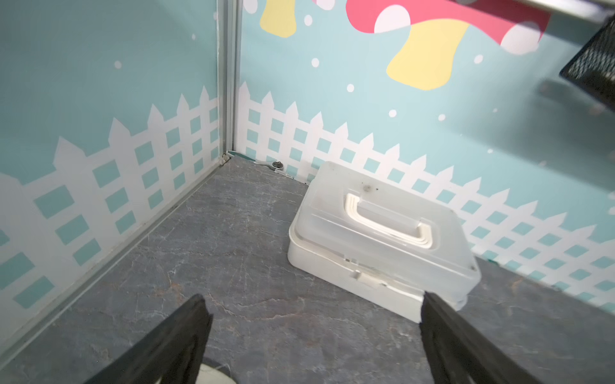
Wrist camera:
(1) What distance along the pointing axis separates the jaws from the white lidded case located at (383, 233)?
Solution: 0.168 metres
(2) how far sideways is the white lidded case located at (383, 233) from the tool tip
Solution: 0.099 metres right
